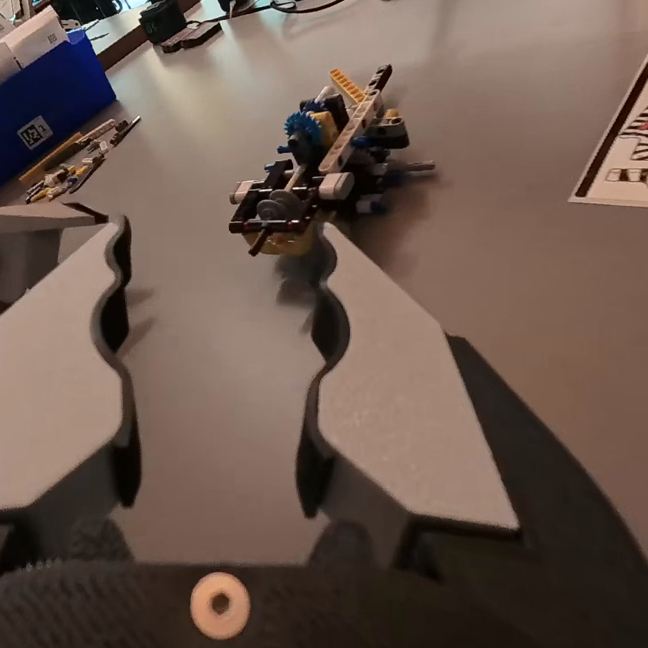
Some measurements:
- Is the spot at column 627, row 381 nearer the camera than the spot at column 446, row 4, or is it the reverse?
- The spot at column 627, row 381
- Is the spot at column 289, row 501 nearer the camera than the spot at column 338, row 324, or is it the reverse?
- The spot at column 338, row 324
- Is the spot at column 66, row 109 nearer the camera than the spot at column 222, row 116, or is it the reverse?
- The spot at column 222, row 116
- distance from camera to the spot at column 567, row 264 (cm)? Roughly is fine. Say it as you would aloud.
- Twenty-two centimetres
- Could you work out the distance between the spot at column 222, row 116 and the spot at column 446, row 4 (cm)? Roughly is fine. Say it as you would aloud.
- Twenty-two centimetres
